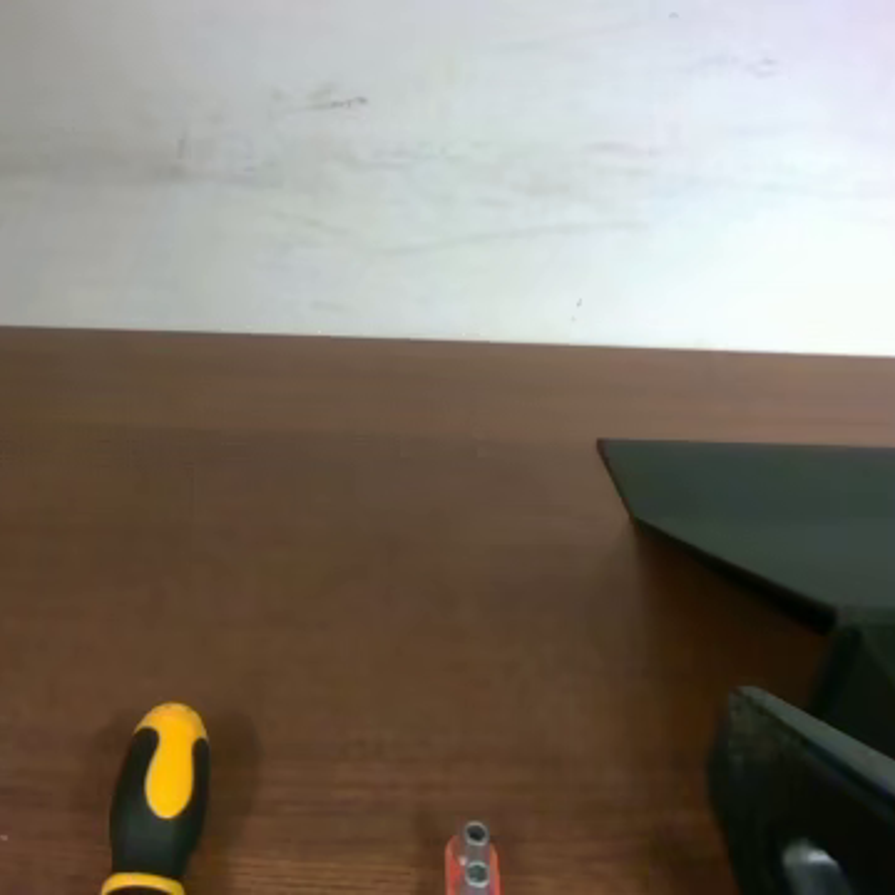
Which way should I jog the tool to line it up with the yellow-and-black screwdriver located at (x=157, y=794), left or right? left
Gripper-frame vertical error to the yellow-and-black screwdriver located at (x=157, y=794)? 13.0 cm down
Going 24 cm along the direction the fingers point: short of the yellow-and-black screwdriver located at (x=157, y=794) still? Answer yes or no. No
